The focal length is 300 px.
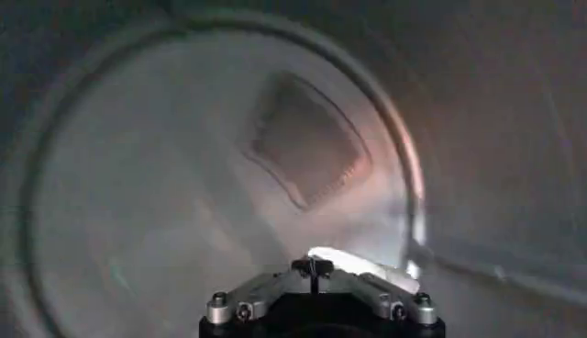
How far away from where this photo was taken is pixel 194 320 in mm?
480

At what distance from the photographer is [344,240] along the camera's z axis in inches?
21.30

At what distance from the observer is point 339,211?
547 millimetres

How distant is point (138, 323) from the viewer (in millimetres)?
458

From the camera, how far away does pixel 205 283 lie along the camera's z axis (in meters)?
0.491

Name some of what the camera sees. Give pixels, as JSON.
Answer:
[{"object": "pale clothes", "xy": [358, 265]}, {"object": "metal drum", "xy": [183, 184]}]

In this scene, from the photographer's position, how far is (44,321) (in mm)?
417

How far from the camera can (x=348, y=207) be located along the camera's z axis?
55.0 centimetres
